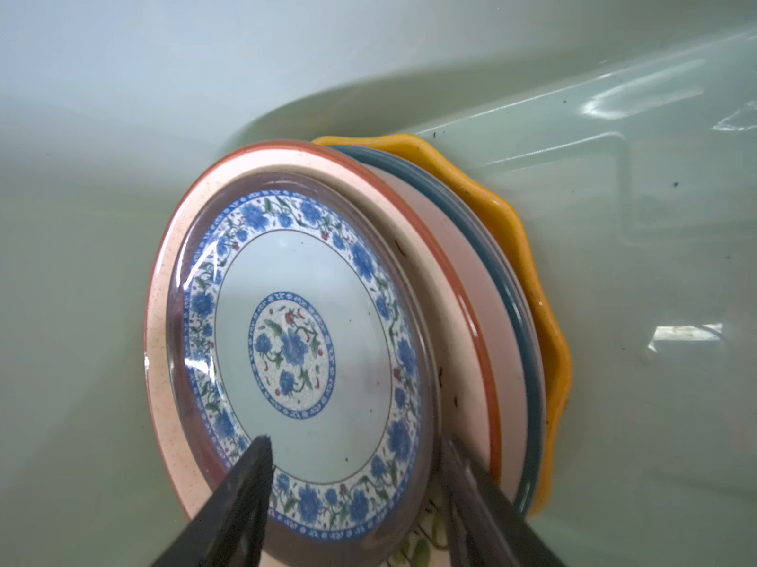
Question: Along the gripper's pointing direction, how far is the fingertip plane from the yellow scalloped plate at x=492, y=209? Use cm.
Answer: 4.6

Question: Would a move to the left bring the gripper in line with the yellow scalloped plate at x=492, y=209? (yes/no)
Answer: No

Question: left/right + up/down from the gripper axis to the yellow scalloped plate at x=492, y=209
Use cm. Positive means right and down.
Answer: [5.0, -5.6]

